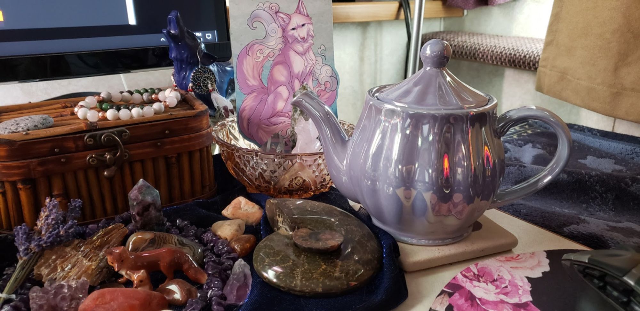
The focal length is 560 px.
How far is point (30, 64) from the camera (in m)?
0.538
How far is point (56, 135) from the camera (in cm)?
47.5
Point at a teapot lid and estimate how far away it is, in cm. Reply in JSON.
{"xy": [434, 84], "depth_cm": 44.1}
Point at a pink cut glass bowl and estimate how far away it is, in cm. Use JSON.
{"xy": [272, 165], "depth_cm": 53.1}
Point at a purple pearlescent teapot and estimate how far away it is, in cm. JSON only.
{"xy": [427, 152], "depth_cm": 42.3}
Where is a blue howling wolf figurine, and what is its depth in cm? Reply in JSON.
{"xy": [197, 69], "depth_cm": 64.6}
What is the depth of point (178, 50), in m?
0.610
